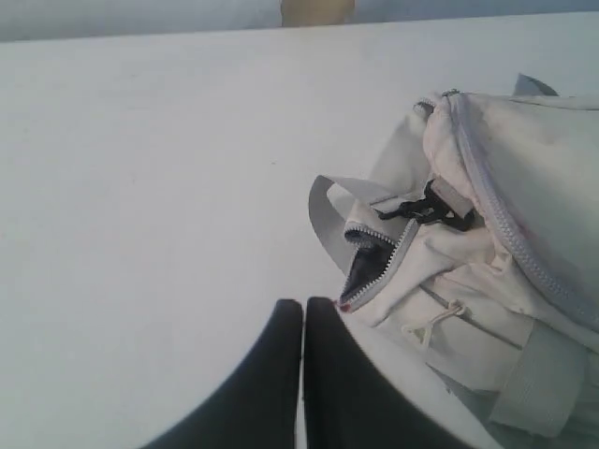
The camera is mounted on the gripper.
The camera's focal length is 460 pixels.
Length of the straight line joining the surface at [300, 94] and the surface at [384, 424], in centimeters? Somewhere around 57.0 cm.
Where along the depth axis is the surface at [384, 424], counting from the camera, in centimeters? Approximately 6.6 cm.
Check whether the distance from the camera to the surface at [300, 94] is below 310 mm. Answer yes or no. no
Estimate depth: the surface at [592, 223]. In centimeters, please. About 34.5 cm from the camera.
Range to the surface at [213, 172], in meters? Approximately 0.541 m.
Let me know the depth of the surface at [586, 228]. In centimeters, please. 34.5 cm or so.
